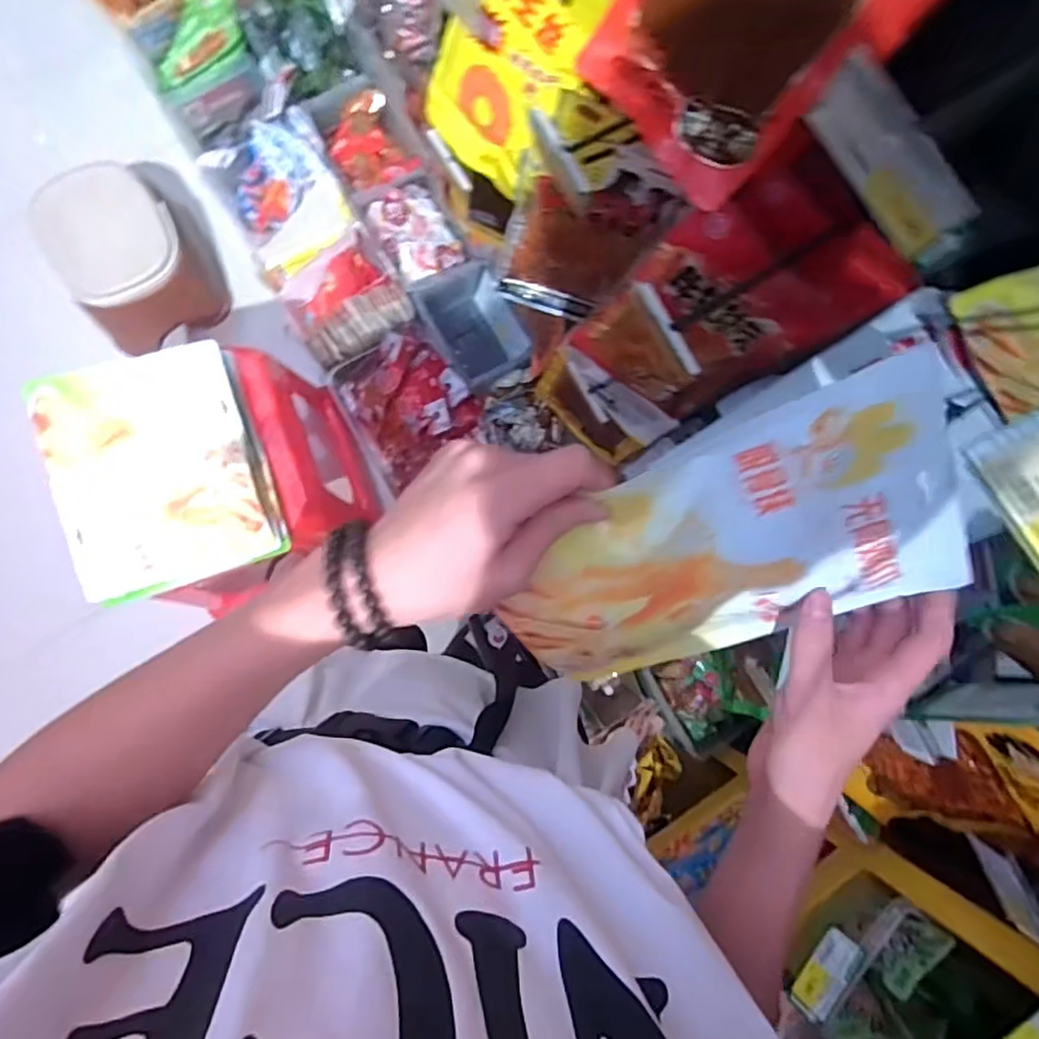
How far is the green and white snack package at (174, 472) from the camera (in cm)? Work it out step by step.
Edges: (122, 358), (191, 585)
True span ~ 30.7 cm
Apparent span = sqrt((191 - 122)**2 + (585 - 358)**2) = 237 px
Focal length ~ 650 px
Distance = focal length * true span / apparent span = 650 * 30.7 / 237 = 84.2 cm
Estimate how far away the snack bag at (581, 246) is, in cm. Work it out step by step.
Edges: (629, 172), (564, 321)
True span ~ 17.1 cm
Apparent span = sqrt((629 - 564)**2 + (321 - 172)**2) = 163 px
Distance = focal length * true span / apparent span = 650 * 17.1 / 163 = 68.2 cm
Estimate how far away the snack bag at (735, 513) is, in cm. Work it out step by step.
Edges: (498, 609), (957, 495)
True span ~ 25.0 cm
Apparent span = sqrt((957 - 498)**2 + (609 - 495)**2) = 473 px
Distance = focal length * true span / apparent span = 650 * 25.0 / 473 = 34.4 cm
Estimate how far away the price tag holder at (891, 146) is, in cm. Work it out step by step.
Edges: (830, 77), (955, 254)
True span ~ 9.1 cm
Apparent span = sqrt((955 - 830)**2 + (254 - 77)**2) = 217 px
Distance = focal length * true span / apparent span = 650 * 9.1 / 217 = 27.3 cm
